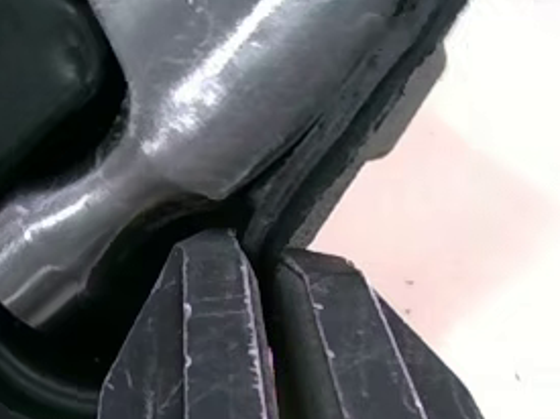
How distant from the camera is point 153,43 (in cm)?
10.2

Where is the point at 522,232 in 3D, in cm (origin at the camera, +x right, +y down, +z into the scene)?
(5.8, 0.6, 20.0)

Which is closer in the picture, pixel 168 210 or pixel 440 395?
pixel 440 395

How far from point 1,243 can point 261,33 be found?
0.047 meters

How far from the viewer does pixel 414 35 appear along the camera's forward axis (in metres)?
0.098

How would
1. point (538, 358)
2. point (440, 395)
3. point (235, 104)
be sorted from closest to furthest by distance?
1. point (440, 395)
2. point (235, 104)
3. point (538, 358)

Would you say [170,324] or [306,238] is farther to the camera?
[306,238]

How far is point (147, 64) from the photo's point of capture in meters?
0.102

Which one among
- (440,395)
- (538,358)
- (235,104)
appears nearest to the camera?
(440,395)

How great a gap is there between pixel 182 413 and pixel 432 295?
0.418ft

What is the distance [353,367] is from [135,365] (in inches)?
0.78

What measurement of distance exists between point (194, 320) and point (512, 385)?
12.1 centimetres

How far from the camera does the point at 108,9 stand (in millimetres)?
103

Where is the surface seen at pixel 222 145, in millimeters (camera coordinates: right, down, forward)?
(-7, -8, 101)

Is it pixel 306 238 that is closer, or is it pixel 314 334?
pixel 314 334

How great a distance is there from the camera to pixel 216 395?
6.5 cm

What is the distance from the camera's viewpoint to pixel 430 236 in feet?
0.635

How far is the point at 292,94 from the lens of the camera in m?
0.099

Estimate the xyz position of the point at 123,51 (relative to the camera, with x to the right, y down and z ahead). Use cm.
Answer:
(-2.0, -2.0, 10.3)

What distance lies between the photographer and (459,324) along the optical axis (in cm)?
18.3

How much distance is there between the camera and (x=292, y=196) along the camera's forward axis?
104 mm

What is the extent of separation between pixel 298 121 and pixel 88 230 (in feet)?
0.105

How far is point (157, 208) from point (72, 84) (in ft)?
0.067
